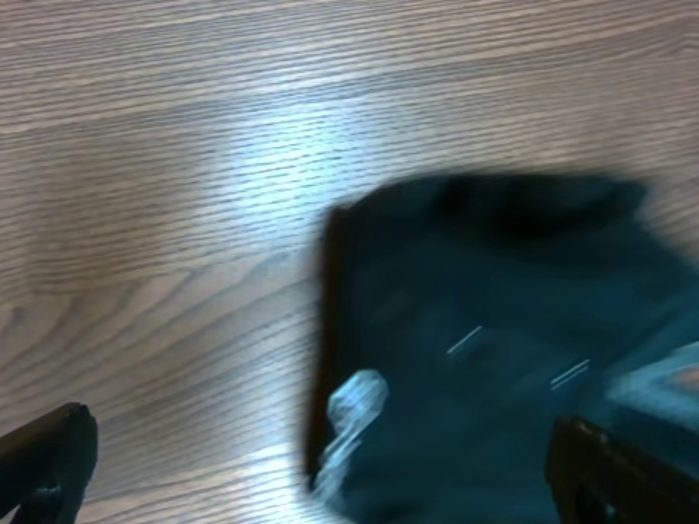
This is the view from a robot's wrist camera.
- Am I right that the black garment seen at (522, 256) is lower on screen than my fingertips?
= no
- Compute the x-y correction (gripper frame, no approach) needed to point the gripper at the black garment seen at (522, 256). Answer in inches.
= right: 5.0, then down: 2.3
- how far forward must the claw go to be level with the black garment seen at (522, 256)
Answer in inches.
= 8.1
